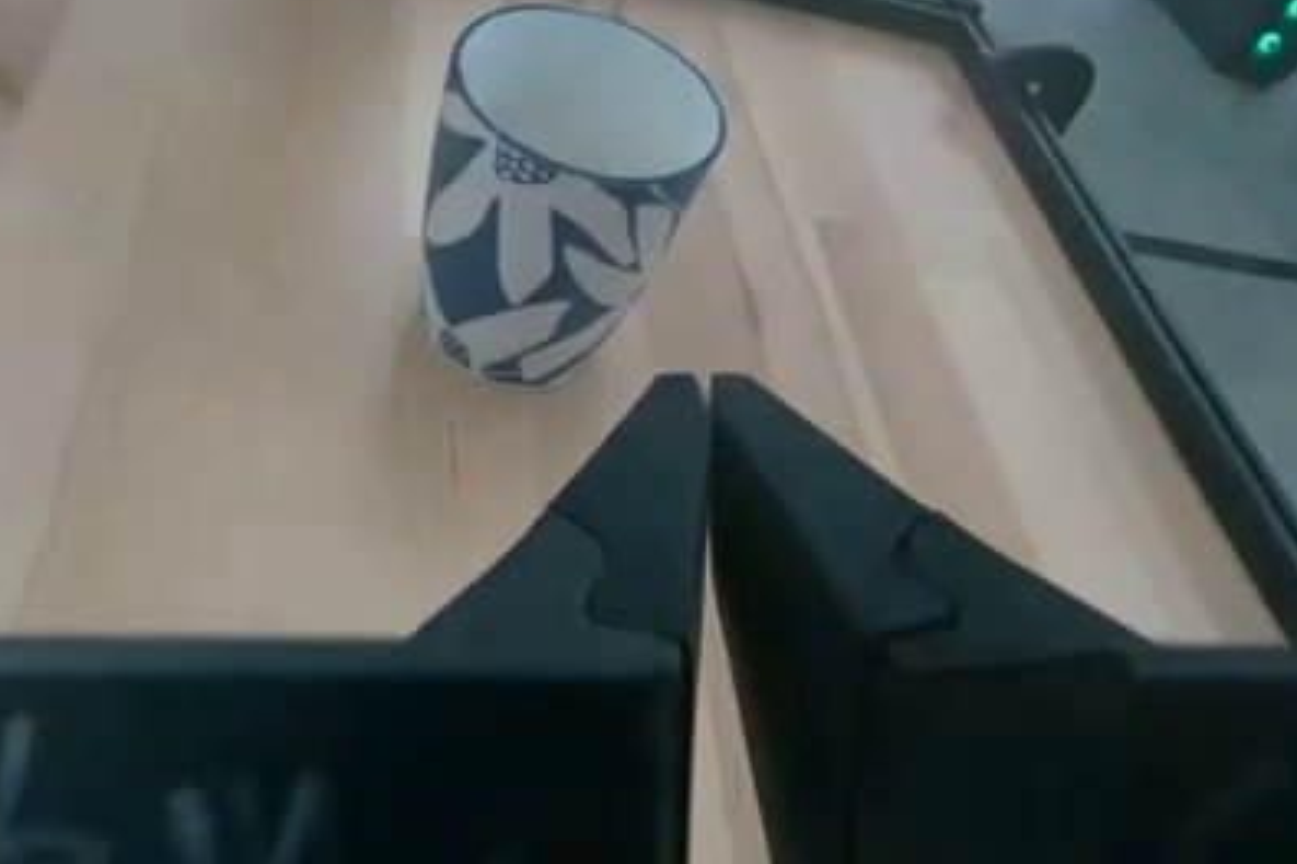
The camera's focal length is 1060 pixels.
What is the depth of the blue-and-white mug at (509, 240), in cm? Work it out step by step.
Physical size ~ 12.5 cm
Edges: (446, 357), (626, 28)
Size in the image = sqrt((626 - 446)**2 + (357 - 28)**2) = 375 px
Depth = focal length * physical size / size in the image = 1060 * 12.5 / 375 = 35.3 cm
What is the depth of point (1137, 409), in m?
0.470
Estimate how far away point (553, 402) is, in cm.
37.1
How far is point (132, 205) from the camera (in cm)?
37.6
